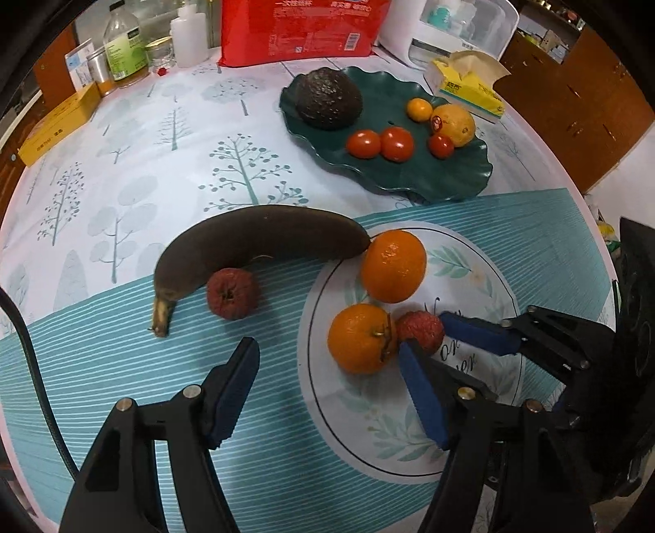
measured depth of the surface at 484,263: 7.7 in.
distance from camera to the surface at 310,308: 6.3 in.
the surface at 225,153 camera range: 7.7 in.
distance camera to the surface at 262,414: 5.2 in.
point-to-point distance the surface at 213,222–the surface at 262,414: 4.6 in.
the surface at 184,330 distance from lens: 5.5 in.
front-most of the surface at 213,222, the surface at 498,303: The surface at 213,222.
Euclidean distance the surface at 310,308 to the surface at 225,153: 6.3 in.
